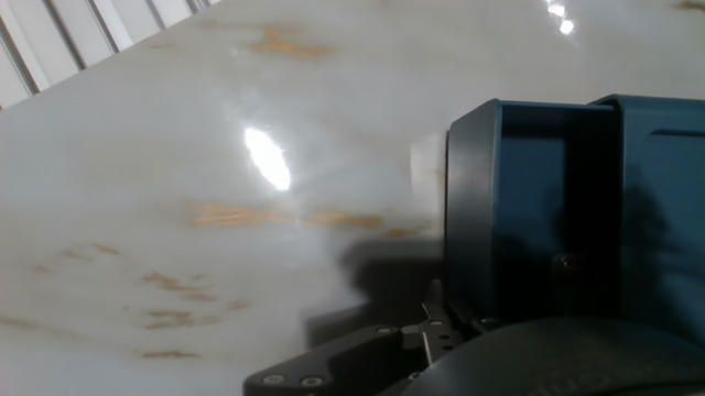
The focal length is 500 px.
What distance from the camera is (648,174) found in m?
0.197

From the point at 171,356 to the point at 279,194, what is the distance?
0.101m

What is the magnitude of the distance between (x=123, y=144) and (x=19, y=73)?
0.063 metres

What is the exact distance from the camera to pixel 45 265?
25.3cm

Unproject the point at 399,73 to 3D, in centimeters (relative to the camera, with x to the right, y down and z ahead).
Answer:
(2.2, -7.0, 27.4)

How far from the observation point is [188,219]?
0.855 feet

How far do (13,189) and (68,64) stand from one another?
6.9 centimetres

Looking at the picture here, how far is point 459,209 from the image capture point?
0.729ft

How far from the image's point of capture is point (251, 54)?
26.5cm

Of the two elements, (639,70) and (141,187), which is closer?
(141,187)

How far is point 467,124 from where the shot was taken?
217 mm

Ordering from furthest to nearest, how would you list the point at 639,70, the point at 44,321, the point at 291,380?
the point at 639,70 → the point at 44,321 → the point at 291,380

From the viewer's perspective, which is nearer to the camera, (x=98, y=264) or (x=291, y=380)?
(x=291, y=380)

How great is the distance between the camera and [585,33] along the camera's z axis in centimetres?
28.5

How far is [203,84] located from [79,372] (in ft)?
0.526

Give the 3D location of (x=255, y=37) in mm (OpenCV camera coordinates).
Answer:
(-55, -86, 265)

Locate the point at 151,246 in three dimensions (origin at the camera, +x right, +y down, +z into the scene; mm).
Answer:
(-108, 24, 258)

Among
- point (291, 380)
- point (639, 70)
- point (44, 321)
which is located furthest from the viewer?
point (639, 70)

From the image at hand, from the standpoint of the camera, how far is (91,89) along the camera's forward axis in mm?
256

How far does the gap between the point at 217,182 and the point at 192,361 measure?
94 mm

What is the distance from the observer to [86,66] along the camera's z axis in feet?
0.844

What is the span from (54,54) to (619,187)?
273 millimetres
